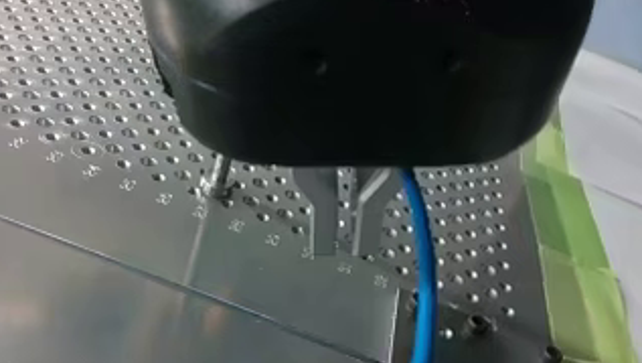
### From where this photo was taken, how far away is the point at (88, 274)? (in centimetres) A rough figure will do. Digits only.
26

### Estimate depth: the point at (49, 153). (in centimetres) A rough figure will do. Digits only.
31

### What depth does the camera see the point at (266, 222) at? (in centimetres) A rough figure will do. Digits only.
32

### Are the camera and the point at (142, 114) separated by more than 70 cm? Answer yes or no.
No

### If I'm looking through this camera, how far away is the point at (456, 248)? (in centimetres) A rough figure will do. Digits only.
36

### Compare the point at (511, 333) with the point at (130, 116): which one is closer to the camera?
point at (511, 333)

